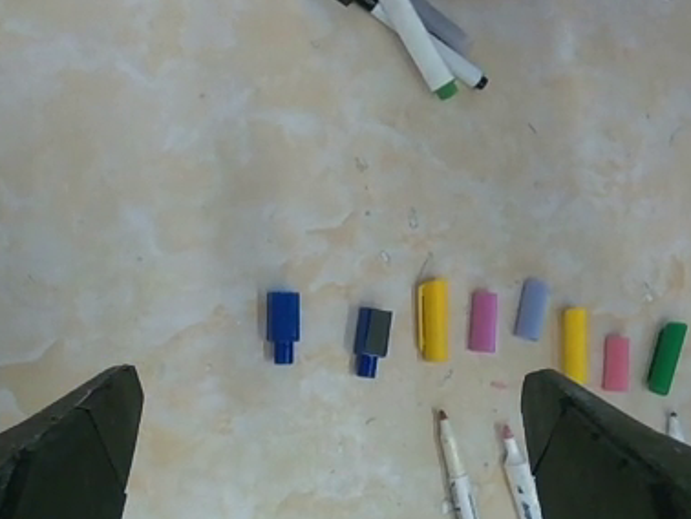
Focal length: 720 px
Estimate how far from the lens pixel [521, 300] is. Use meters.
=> Close to 0.38 m.
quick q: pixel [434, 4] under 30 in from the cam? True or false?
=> true
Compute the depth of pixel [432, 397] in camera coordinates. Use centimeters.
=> It's 36 cm away.
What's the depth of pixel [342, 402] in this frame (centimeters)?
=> About 34 cm.
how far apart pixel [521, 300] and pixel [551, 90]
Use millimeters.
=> ~120 mm
